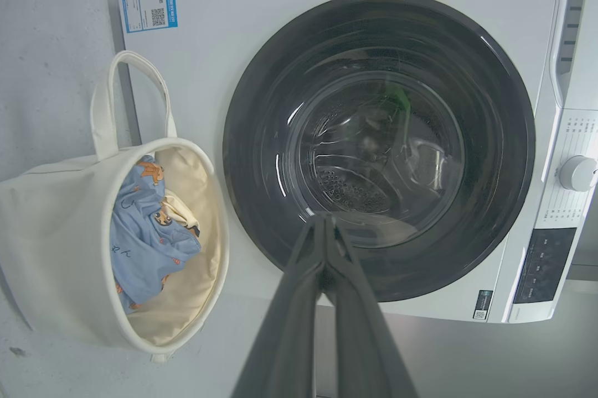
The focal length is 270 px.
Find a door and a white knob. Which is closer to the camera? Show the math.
Door: at (377, 148), depth ~ 48.3 cm
White knob: at (577, 173), depth ~ 38.9 cm
Compare the depths: 38.9 < 48.3
Closer to the camera: white knob
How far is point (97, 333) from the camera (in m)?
0.328
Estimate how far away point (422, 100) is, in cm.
43.2
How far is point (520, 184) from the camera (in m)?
0.402
